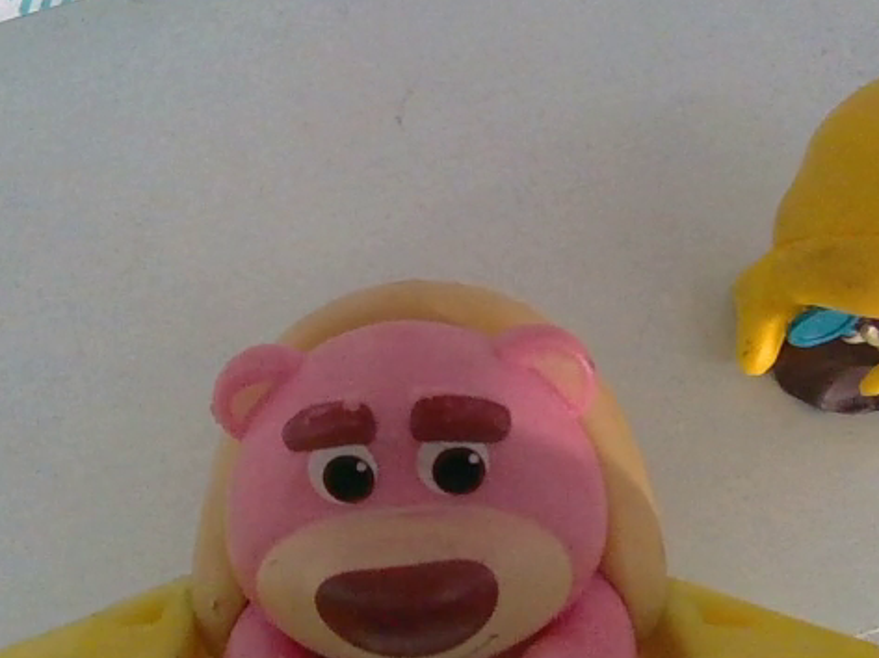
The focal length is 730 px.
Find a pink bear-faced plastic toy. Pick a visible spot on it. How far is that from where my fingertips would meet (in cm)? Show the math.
Where the fingertips would meet: pixel (434, 622), depth ≈ 9.3 cm
Pink bear-faced plastic toy: pixel (432, 640), depth ≈ 6.6 cm
Ahead = object depth - fingertip depth = 6.6 - 9.3 = -2.7 cm
Right of the fingertips ≈ 0.0 cm
Down from the fingertips ≈ -0.8 cm
Distance = √(ahead² + right² + down²) = √((-2.7)² + 0.0² + (-0.8)²) = 2.8 cm
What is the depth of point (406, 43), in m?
0.167
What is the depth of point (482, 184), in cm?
14.6
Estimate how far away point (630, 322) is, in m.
0.129
